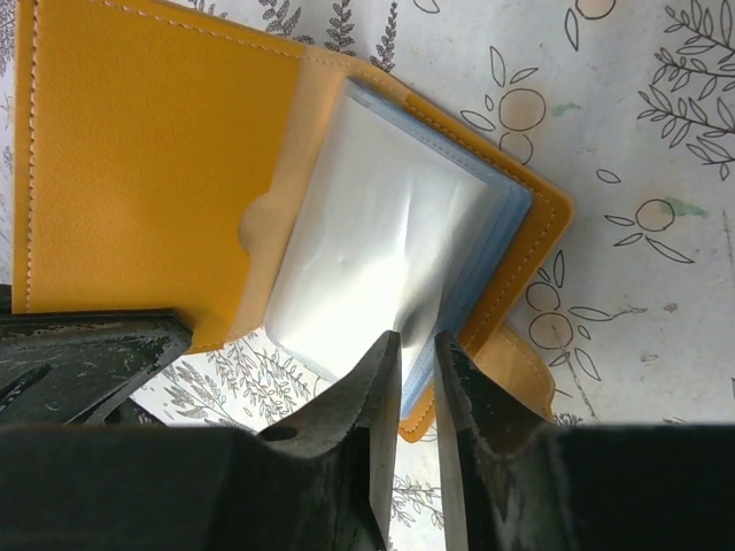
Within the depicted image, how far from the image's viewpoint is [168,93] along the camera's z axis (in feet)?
0.390

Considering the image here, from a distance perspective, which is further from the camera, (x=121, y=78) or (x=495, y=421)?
(x=121, y=78)

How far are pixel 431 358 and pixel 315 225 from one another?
5.5 cm

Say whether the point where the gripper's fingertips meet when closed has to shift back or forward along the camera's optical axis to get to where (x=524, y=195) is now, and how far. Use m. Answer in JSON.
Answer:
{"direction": "back", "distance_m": 0.024}

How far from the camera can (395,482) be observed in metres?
0.190

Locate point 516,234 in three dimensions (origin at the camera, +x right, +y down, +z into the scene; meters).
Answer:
(0.041, -0.011, 0.132)

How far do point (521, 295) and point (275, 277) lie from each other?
0.269 feet

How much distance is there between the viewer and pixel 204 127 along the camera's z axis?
0.128 m

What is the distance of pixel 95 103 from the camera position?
11.4 cm

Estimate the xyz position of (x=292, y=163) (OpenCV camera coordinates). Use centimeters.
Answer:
(-2.1, -3.3, 14.8)

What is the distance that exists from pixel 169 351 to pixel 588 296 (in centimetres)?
12.4

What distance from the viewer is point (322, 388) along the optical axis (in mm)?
202

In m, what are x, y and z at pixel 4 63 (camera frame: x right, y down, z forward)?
(-0.201, -0.118, 0.299)

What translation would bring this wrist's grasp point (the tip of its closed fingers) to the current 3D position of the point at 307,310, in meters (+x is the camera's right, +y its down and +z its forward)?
(-0.035, -0.008, 0.023)

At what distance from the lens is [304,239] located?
162 mm

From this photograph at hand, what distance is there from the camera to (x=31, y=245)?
12.9 centimetres

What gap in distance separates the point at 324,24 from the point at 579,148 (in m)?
0.090

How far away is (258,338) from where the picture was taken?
8.64 inches

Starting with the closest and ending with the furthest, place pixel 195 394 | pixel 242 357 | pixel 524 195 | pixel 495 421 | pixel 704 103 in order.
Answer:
1. pixel 495 421
2. pixel 704 103
3. pixel 524 195
4. pixel 242 357
5. pixel 195 394

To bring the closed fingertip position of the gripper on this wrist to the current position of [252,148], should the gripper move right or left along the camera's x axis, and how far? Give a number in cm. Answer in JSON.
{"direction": "left", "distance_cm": 4.6}

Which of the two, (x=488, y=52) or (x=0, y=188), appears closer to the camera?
(x=488, y=52)

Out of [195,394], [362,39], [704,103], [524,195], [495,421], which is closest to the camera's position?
[495,421]

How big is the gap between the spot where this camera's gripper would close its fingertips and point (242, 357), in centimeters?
10.9

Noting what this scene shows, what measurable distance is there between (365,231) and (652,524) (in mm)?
127

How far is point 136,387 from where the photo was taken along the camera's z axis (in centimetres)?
16.1

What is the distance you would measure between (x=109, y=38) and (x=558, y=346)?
0.130m

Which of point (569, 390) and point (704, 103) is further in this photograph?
point (569, 390)
